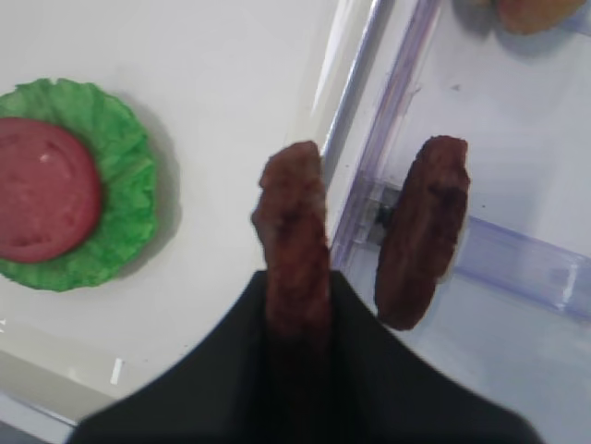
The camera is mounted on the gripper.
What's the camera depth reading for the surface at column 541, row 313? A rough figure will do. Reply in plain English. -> About 0.25 m.
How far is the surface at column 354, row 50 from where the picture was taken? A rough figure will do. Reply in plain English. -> 0.26 m from the camera.
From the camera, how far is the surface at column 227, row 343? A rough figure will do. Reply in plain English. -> Looks like 0.08 m.
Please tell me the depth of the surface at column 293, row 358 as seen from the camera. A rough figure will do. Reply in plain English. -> About 0.09 m.
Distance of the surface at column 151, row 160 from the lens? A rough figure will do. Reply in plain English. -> It's roughly 0.25 m from the lens.
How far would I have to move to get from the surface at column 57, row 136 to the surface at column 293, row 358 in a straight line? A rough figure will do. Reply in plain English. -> About 0.21 m.
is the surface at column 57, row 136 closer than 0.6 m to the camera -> Yes.
